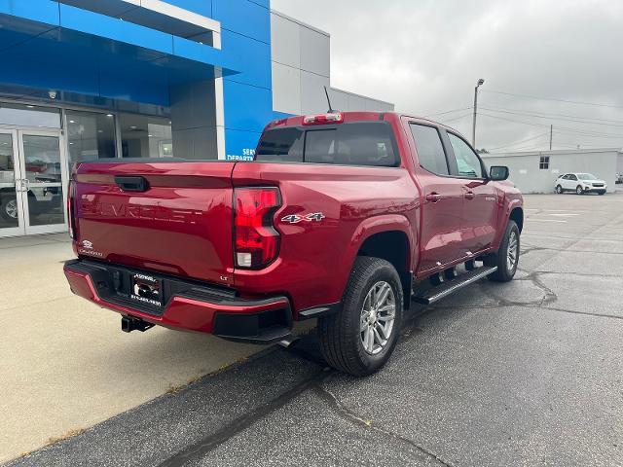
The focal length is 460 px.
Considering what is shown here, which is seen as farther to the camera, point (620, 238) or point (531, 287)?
point (620, 238)

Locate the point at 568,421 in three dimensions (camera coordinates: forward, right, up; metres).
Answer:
(2.88, 1.59, -1.17)

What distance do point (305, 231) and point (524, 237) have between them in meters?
10.2

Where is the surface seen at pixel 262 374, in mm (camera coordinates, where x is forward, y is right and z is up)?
(3568, -378, -1082)

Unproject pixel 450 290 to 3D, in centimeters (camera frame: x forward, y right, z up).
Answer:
(444, 133, -55)

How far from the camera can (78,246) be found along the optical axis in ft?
11.8

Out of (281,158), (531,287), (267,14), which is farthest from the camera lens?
(267,14)

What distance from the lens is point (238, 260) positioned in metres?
2.59

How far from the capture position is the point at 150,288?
10.0ft

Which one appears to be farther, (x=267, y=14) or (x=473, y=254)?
(x=267, y=14)

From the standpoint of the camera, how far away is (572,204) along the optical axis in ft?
80.3

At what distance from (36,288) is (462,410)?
546 cm

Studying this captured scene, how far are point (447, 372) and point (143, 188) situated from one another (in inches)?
102

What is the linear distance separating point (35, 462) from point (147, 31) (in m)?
7.95

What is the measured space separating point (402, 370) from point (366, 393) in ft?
1.68

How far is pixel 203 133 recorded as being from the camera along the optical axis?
38.2 feet

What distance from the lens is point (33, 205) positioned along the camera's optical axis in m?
10.9

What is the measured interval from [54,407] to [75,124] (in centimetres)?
1039

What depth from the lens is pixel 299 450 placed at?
2.60 meters

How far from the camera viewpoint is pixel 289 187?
267 centimetres

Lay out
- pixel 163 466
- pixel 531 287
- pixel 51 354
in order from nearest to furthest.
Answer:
pixel 163 466 → pixel 51 354 → pixel 531 287

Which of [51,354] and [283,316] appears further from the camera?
[51,354]

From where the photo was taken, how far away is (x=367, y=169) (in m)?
3.43
